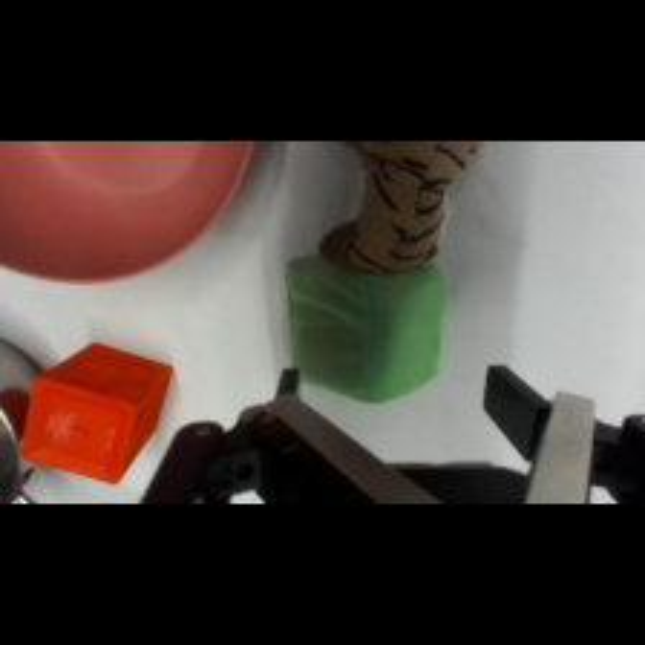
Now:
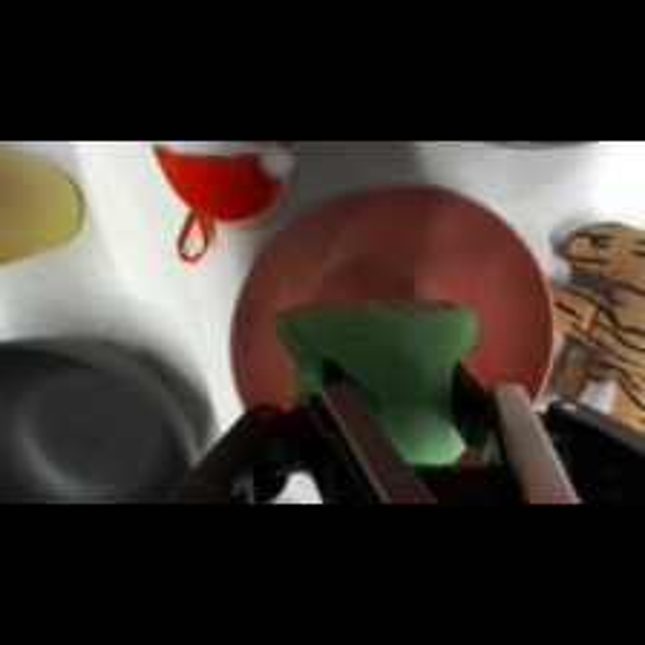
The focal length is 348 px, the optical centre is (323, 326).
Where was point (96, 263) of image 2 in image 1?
out of view
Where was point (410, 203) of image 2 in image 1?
out of view
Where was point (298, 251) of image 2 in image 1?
out of view
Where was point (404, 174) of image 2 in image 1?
out of view
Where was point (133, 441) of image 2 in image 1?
out of view
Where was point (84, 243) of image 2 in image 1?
out of view
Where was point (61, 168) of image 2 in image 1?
out of view
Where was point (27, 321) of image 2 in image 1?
out of view
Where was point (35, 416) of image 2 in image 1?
out of view
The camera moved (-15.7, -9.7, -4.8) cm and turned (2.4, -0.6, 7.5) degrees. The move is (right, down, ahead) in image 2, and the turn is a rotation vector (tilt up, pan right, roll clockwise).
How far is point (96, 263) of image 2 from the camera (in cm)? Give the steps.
Same point in image 1: out of view, so can't triangulate
Depth by eye ≈ 22.8 cm
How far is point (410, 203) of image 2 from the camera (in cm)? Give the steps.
Same point in image 1: out of view, so can't triangulate
Depth by eye ≈ 17.9 cm
